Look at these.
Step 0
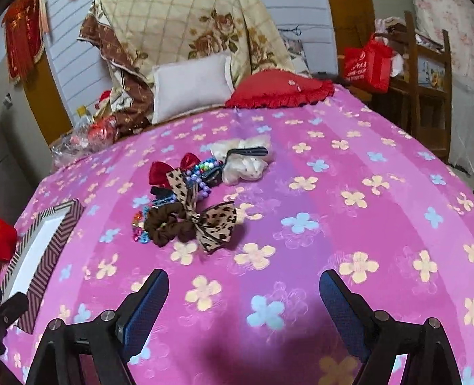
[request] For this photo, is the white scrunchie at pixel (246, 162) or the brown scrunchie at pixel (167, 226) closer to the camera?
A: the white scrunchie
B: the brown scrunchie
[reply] B: the brown scrunchie
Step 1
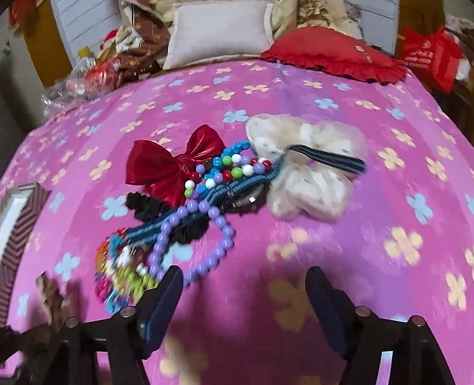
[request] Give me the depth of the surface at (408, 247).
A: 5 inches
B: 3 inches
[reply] A: 5 inches
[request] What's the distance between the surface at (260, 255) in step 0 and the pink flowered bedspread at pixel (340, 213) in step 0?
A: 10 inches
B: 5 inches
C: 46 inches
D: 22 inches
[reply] B: 5 inches
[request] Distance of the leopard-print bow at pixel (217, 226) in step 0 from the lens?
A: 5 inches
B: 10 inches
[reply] B: 10 inches
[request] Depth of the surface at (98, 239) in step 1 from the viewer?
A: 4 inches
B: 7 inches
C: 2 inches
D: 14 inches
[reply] B: 7 inches
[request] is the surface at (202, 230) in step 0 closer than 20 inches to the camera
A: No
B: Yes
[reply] B: Yes
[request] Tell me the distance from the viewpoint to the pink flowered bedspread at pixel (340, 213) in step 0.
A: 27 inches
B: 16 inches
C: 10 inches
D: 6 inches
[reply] C: 10 inches
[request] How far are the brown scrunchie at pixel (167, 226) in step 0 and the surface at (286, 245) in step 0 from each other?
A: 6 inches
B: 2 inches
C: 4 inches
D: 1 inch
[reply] A: 6 inches
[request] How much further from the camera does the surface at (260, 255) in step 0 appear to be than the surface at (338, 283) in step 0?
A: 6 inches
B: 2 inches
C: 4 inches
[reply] A: 6 inches
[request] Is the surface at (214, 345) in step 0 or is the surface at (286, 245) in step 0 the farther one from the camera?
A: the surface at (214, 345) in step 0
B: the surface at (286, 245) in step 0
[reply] B: the surface at (286, 245) in step 0
